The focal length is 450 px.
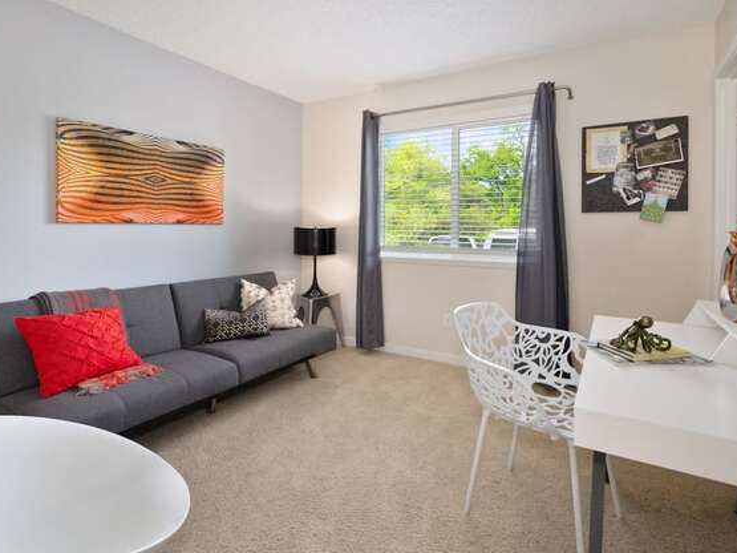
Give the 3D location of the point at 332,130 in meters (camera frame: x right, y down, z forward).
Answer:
(-0.36, -1.46, 4.50)

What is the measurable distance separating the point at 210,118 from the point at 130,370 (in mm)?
2154

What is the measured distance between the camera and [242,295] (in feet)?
11.7

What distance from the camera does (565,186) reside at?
334 cm

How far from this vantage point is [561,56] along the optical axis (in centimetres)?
333

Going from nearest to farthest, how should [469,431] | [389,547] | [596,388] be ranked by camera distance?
[596,388], [389,547], [469,431]

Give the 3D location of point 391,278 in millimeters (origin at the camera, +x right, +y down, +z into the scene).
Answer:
(215, 19, 4245)

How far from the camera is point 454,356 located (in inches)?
156

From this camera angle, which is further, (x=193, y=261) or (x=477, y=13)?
(x=193, y=261)

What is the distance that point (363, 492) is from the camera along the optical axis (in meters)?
2.06

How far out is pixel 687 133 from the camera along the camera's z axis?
290 centimetres

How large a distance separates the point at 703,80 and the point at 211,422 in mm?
3798

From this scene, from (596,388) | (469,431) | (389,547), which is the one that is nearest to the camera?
(596,388)

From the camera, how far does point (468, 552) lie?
1.67 metres

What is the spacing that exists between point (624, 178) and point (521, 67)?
1190mm

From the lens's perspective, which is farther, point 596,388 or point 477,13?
point 477,13

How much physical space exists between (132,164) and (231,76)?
1.29 metres

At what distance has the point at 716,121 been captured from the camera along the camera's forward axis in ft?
9.01

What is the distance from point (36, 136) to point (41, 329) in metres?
1.16

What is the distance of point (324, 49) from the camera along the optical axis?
3299 millimetres

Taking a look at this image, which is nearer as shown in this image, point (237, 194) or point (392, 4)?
point (392, 4)

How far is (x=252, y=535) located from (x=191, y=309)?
1.89 m

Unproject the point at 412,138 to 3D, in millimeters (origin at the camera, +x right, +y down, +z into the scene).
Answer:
(405, -1269, 4122)
